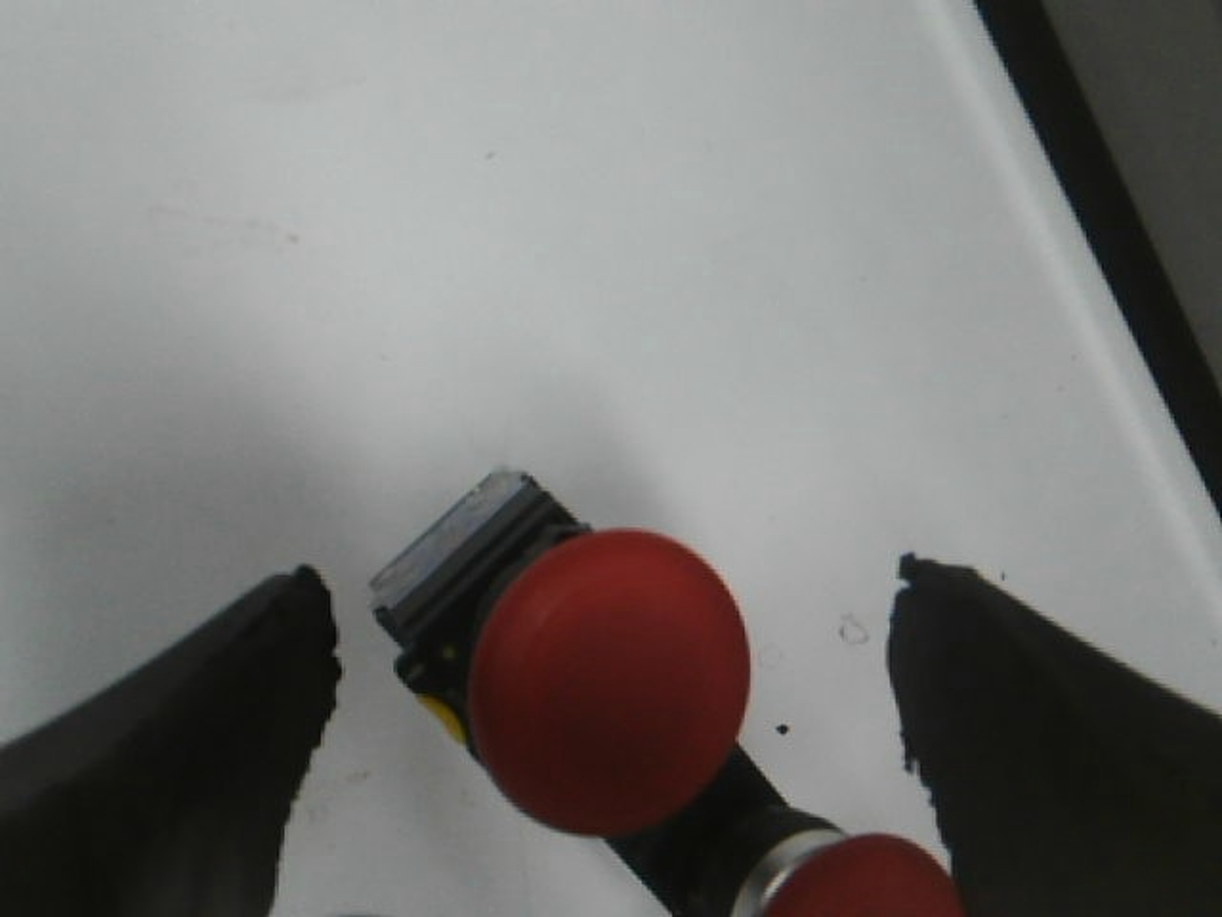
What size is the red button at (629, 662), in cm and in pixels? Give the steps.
Real size ≈ 3.9 cm
Edge pixels: (502, 790), (716, 576)
Size in the image = √((716 − 502)² + (790 − 576)²) = 303 px
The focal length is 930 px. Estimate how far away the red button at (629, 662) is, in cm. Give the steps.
Distance from the camera = focal length × real size / size in the image = 930 × 3.9 / 303 = 12.0 cm
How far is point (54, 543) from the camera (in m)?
0.161
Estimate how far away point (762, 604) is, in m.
0.217
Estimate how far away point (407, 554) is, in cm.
18.2
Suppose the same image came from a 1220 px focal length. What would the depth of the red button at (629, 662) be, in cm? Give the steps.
Distance from the camera = focal length × real size / size in the image = 1220 × 3.9 / 303 = 15.7 cm
